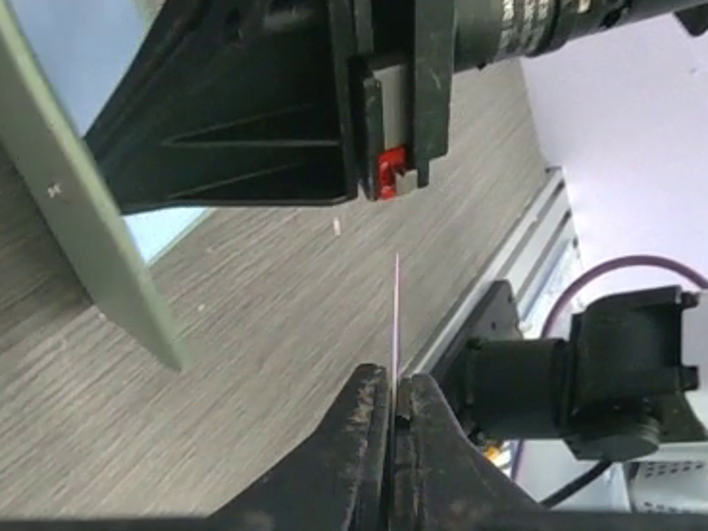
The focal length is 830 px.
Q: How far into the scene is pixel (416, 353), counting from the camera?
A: That's 19.1 in.
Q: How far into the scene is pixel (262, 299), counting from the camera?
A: That's 14.2 in.
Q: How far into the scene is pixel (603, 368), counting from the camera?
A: That's 17.6 in.
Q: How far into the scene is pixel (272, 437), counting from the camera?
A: That's 14.1 in.
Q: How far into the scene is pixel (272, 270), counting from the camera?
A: That's 14.6 in.
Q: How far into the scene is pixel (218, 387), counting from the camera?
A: That's 13.0 in.
